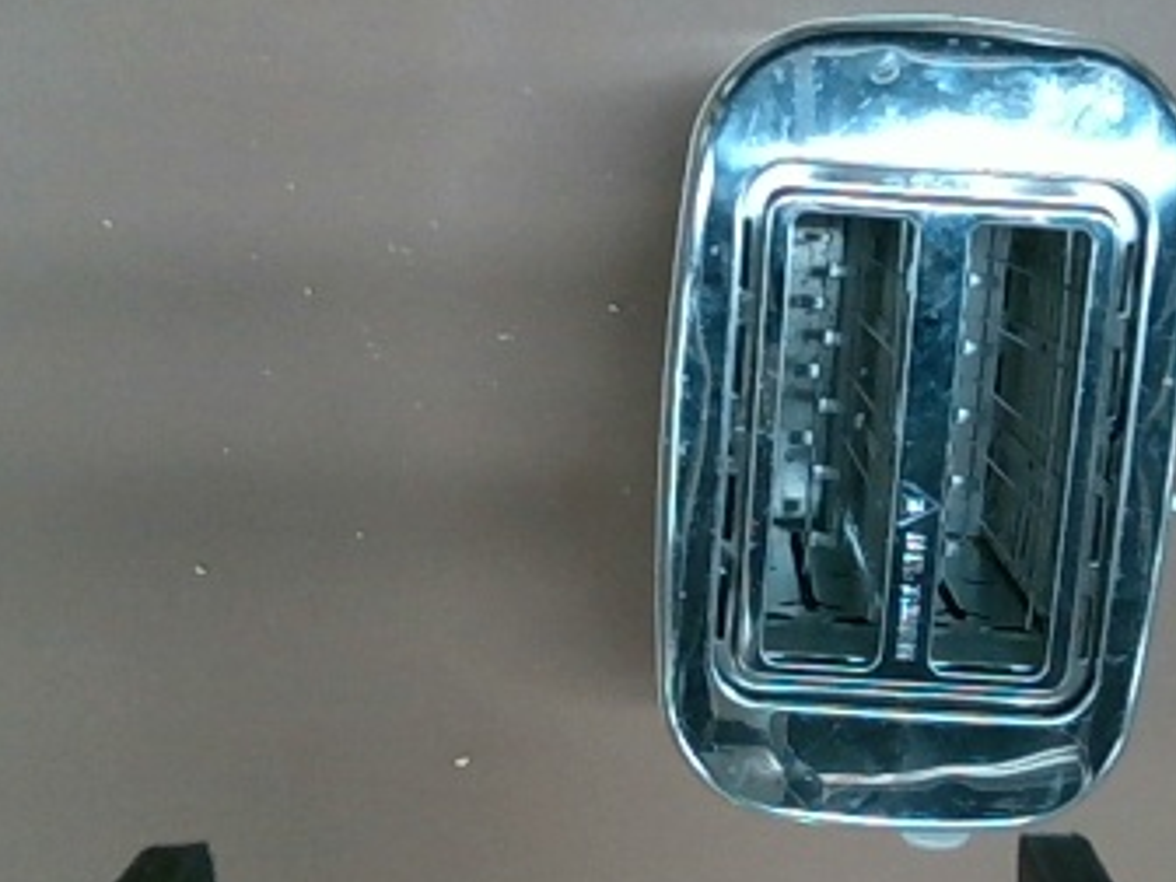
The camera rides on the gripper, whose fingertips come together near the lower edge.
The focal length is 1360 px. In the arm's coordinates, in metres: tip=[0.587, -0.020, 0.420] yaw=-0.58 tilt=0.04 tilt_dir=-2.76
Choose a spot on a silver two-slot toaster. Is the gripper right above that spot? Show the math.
Silver two-slot toaster: at (939, 446)
Where the gripper would land: (684, 443)
Gap right in the image ≈ 0.077 m
Gap up in the image ≈ -0.002 m
Image right, in the arm's axes = (cos(yaw), sin(yaw)) = (cos(-0.58), sin(-0.58)) = (0.836, -0.548)
Image up, in the arm's axes = (-sin(yaw), cos(yaw)) = (0.548, 0.836)
Move = gap right × image right + gap up × image up = 0.077 × (0.836, -0.548) + (-0.002) × (0.548, 0.836) = (0.063, -0.044) m
Target = tip + move = (0.587, -0.020) + (0.063, -0.044) = (0.650, -0.064) m
Length of the move = √(0.063² + (-0.044)²) = 0.077 m
Lined up (within 0.02 m)? 0.077 ≥ 0.02, so no
